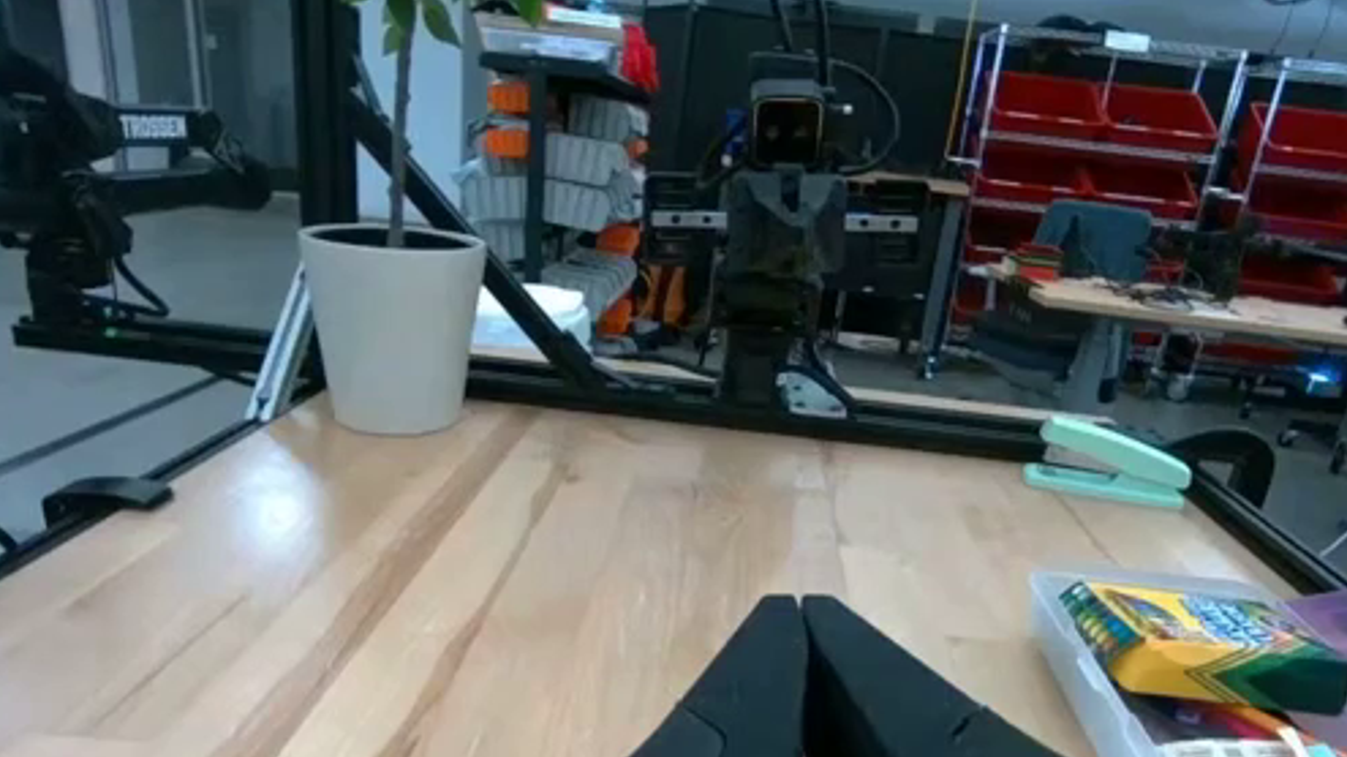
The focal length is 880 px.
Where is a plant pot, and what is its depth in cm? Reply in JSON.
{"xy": [393, 295], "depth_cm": 60.2}
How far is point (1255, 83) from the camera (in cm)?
399.7
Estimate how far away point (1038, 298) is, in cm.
239.0
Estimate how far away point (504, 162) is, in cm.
251.2
